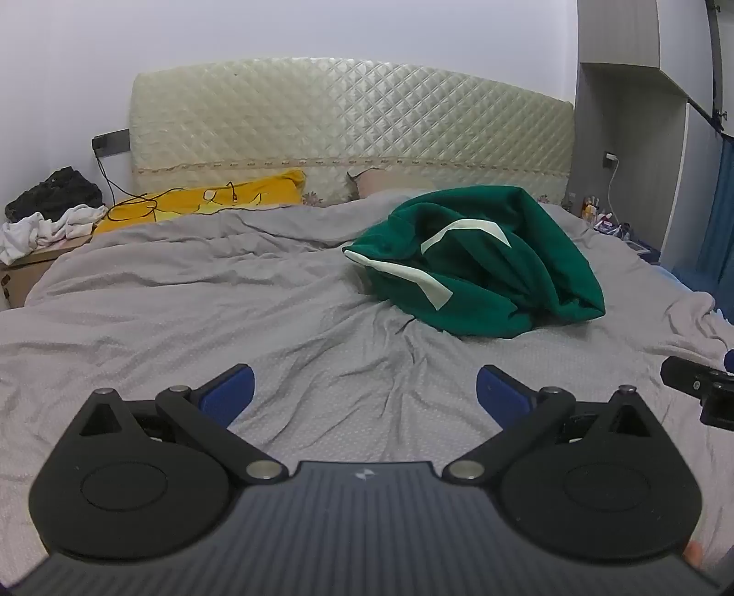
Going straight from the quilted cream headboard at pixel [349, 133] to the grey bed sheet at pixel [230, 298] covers 30.3 inches.
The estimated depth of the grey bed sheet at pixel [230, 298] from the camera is 21.8 inches.
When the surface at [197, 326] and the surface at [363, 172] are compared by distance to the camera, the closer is the surface at [197, 326].
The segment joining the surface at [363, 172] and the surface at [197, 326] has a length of 33.0 inches.
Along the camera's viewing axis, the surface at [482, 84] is 42.5 inches out.
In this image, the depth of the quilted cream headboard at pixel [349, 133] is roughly 42.3 inches.
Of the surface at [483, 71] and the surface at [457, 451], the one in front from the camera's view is the surface at [457, 451].
